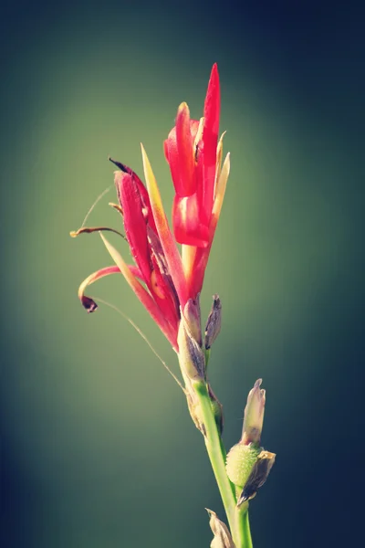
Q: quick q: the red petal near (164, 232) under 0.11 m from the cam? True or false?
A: false
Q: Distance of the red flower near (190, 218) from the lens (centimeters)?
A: Close to 24.8 cm.
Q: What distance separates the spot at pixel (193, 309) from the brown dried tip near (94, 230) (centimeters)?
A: They're about 4.2 cm apart.
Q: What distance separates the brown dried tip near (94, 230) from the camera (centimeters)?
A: Its depth is about 26.9 cm.
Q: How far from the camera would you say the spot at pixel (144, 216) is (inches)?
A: It's 10.3 in away.
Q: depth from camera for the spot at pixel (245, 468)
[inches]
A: I'd estimate 9.7 in.
